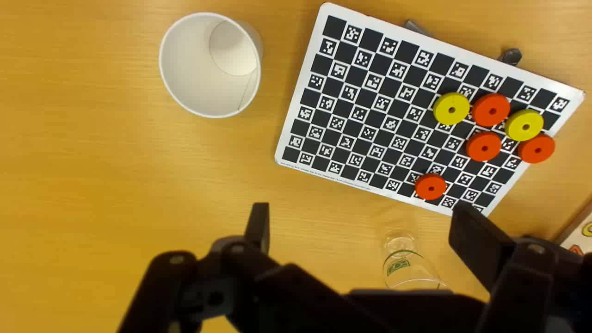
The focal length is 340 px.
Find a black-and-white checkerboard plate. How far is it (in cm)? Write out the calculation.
Pixel: (364, 138)
Edges: (298, 81), (514, 153)
Size in the image = √((514 - 298)² + (153 - 81)²) = 228 px
Real size ≈ 27.3 cm
Depth = focal length · real size / size in the image = 340 · 27.3 / 228 = 40.7 cm
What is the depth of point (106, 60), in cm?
40.3
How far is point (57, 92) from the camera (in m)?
0.428
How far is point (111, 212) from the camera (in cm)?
51.9
